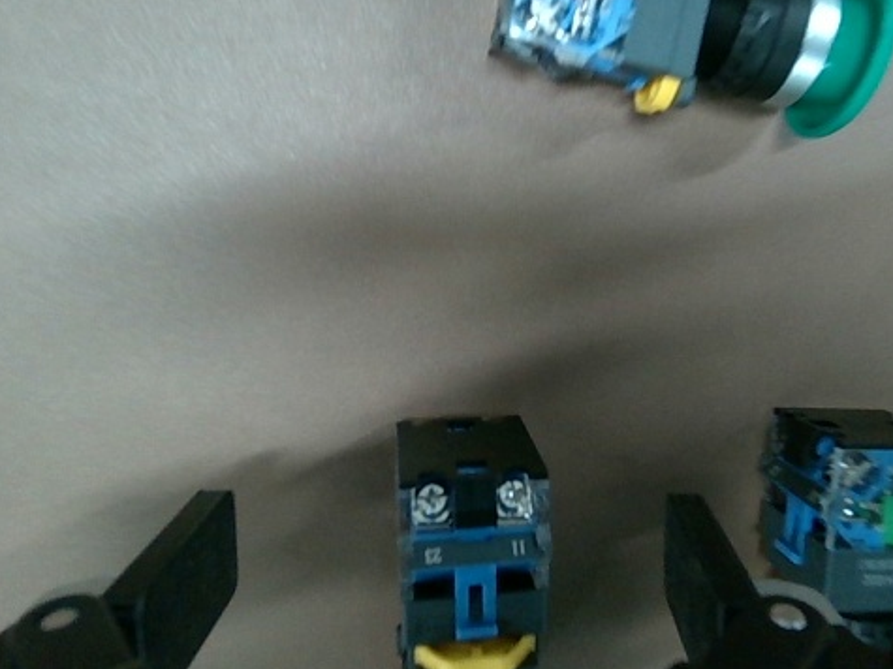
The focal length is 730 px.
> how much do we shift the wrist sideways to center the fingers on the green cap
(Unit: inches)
right 3.6
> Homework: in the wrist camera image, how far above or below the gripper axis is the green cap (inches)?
up 4.4
